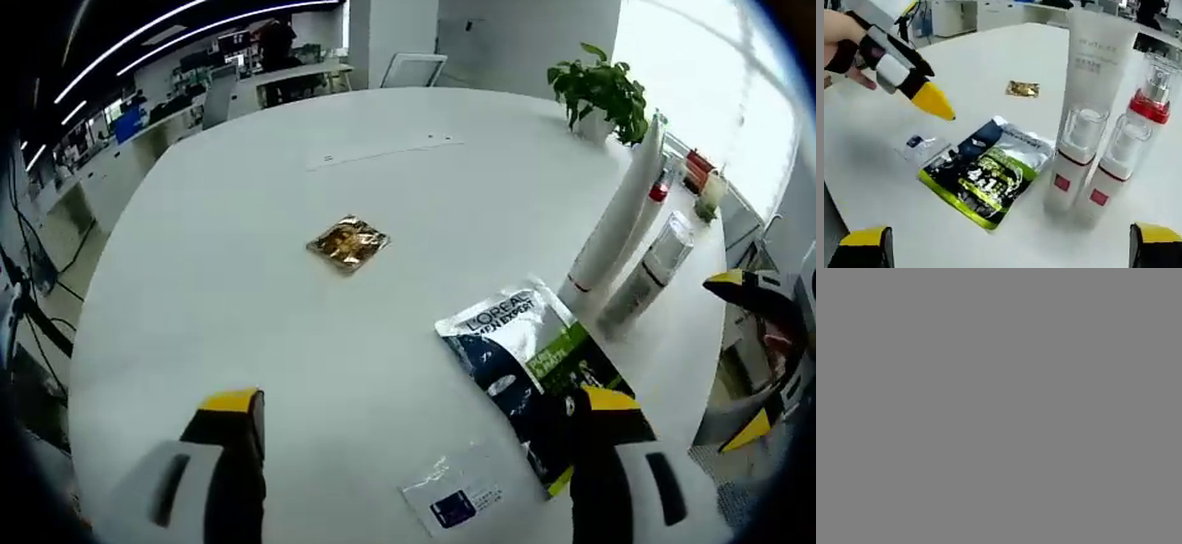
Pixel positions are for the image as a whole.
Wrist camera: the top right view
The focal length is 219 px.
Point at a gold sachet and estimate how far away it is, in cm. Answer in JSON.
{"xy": [1021, 89], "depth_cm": 44.4}
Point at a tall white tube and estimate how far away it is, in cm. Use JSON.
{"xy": [1097, 58], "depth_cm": 16.9}
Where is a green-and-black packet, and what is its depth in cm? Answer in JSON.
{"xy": [985, 173], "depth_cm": 25.4}
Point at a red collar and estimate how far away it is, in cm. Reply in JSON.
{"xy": [1150, 107], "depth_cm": 15.4}
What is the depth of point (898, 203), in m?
0.215
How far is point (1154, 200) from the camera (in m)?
0.231
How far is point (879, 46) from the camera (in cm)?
18.4
